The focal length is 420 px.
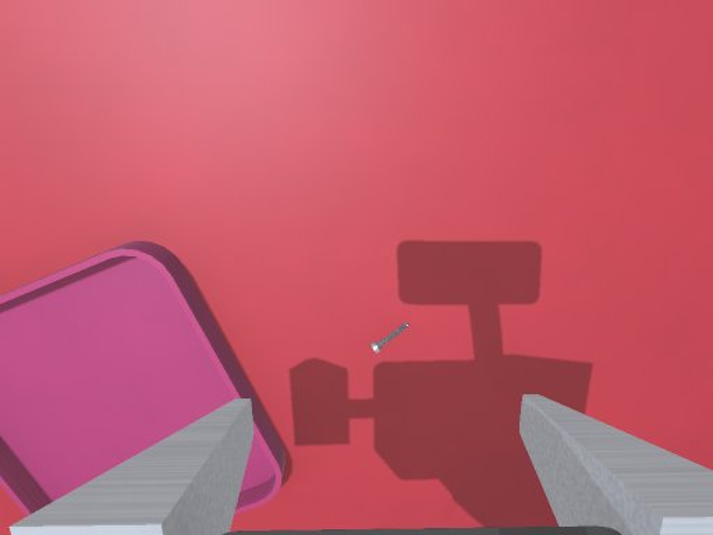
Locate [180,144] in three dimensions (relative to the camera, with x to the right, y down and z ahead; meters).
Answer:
(-0.081, -0.057, 0.195)

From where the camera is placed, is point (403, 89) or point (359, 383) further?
point (359, 383)

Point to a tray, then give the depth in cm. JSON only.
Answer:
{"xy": [114, 375], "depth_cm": 22.5}

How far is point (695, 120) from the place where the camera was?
7.92 inches

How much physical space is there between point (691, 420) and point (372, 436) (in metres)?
0.190

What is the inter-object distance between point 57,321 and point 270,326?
0.107m

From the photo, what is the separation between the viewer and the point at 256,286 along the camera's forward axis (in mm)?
217

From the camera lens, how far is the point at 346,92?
19.2 cm

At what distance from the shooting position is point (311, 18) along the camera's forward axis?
182 millimetres

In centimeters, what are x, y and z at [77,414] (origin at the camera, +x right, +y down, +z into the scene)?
(-15.2, 8.0, 23.1)

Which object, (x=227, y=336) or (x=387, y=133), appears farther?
(x=227, y=336)

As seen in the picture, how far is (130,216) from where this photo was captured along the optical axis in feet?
0.669

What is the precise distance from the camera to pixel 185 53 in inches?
7.26

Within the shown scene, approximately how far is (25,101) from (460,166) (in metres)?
0.198

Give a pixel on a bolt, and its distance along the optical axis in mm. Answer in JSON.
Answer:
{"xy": [389, 337], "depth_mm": 224}

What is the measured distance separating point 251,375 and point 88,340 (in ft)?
0.277

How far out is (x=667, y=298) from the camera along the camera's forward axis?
228 mm

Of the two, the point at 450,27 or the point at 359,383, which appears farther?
the point at 359,383

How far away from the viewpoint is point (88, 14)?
179 millimetres
